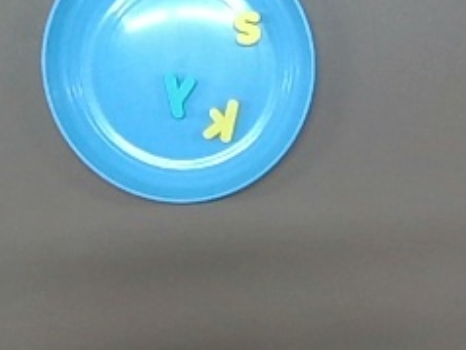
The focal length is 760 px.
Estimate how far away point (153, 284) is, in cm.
61.0
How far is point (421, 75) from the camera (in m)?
0.58
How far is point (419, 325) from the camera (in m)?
0.63
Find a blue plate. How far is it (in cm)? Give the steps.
Location: (179, 55)
Opposite edges: (44, 64), (314, 64)
Span in pixels = 314 - 44 = 270 px
Actual span ≈ 19.7 cm
Depth = focal length × actual span / span in pixels = 760 × 19.7 / 270 = 55.5 cm
